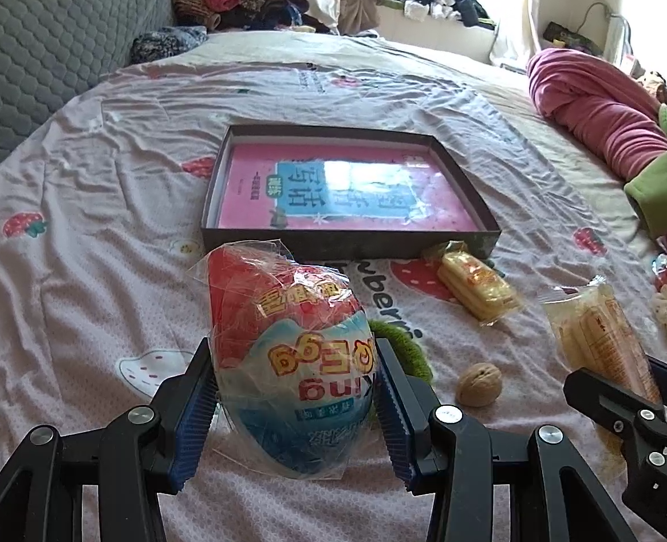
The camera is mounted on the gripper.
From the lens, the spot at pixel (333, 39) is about 50.2 inches away.
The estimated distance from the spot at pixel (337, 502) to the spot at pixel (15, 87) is 34.0 inches.
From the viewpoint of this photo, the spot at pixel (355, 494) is 7.0 inches away.
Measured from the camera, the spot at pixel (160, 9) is 42.3 inches away.
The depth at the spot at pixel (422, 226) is 15.0 inches.
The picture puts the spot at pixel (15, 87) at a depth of 16.8 inches.
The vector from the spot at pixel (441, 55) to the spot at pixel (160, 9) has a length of 49.7 inches.
